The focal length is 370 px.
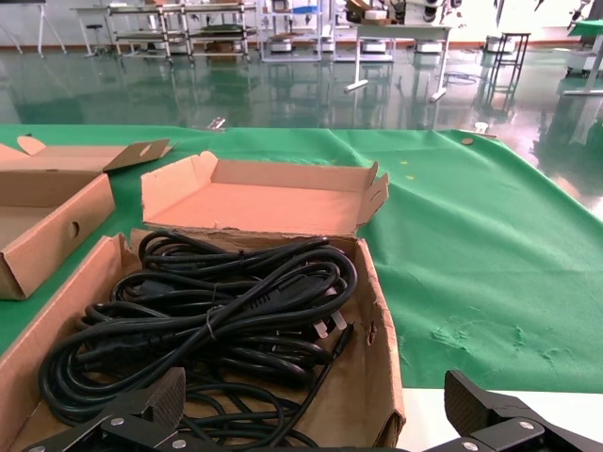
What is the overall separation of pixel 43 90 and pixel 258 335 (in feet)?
16.23

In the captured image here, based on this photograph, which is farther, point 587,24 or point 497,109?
point 587,24

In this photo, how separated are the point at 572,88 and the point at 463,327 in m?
4.25

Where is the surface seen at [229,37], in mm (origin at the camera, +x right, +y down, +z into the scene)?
(-962, -2482, 4771)

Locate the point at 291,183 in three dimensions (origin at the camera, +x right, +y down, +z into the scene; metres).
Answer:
(-0.017, -0.063, 0.523)

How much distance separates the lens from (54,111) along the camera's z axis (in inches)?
135.81

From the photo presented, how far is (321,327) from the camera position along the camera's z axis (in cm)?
27.9

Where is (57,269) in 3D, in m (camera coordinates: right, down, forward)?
(-0.253, 0.043, 0.377)

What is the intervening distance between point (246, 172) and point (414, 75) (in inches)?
154.09

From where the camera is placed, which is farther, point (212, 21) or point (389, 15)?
point (212, 21)

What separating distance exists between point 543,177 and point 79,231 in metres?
0.61

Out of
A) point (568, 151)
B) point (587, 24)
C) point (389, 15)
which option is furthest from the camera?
point (587, 24)

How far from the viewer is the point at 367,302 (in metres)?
0.29

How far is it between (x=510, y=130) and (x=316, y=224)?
2.84 metres

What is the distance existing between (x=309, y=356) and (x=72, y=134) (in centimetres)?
72.9

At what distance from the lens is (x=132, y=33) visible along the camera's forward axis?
5.00 m

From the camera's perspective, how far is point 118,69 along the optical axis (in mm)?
4708

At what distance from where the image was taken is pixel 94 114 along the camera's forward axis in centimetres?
336.5

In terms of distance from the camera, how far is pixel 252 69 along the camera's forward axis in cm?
450.6

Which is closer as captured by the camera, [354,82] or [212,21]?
[354,82]

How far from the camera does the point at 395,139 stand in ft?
2.19

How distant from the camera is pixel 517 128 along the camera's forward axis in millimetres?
2741

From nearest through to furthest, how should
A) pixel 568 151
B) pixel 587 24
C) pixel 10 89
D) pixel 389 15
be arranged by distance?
pixel 568 151
pixel 389 15
pixel 587 24
pixel 10 89
